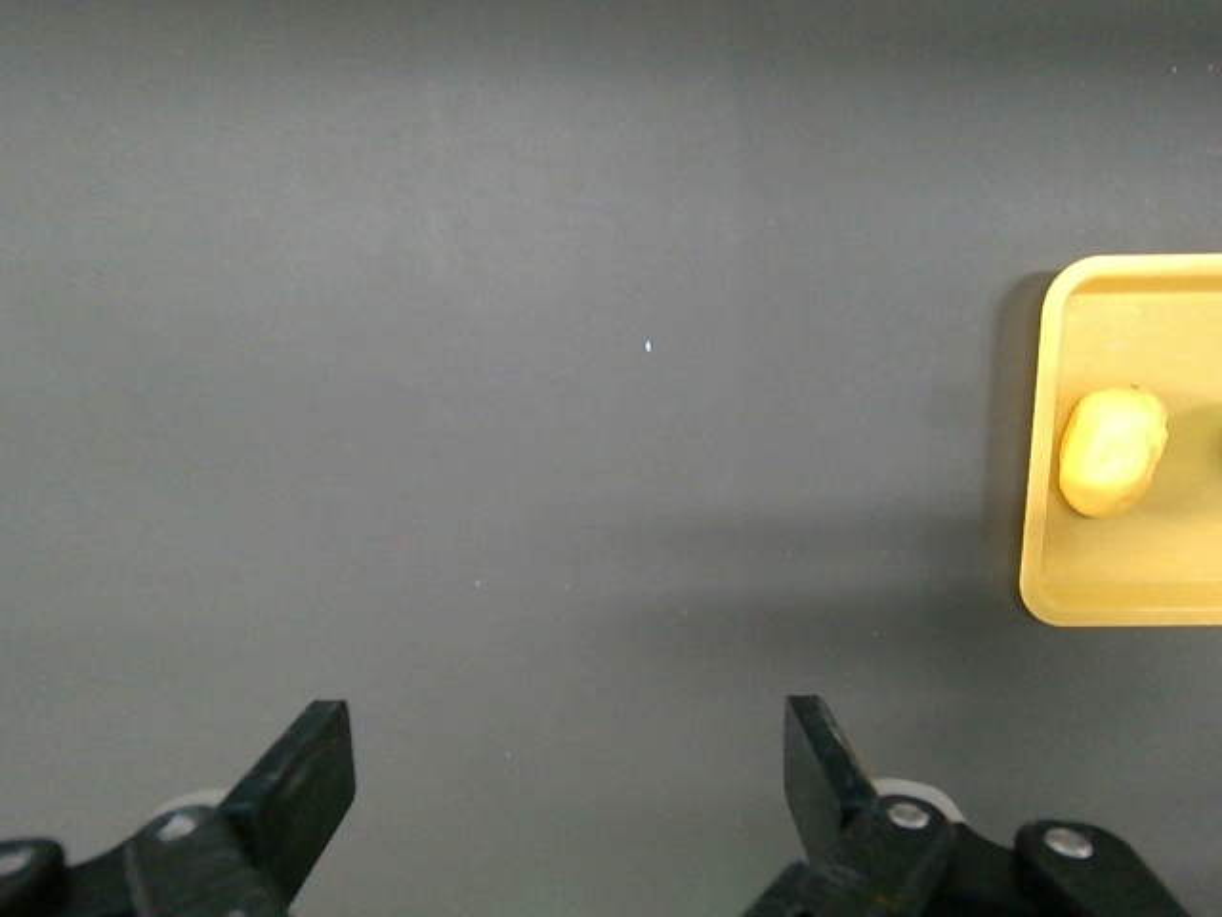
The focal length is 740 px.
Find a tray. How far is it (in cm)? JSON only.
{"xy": [1131, 319], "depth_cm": 52.8}
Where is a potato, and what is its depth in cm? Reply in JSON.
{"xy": [1114, 440], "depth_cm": 49.7}
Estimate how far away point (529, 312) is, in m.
0.54
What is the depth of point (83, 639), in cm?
58.9
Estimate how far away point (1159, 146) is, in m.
0.51
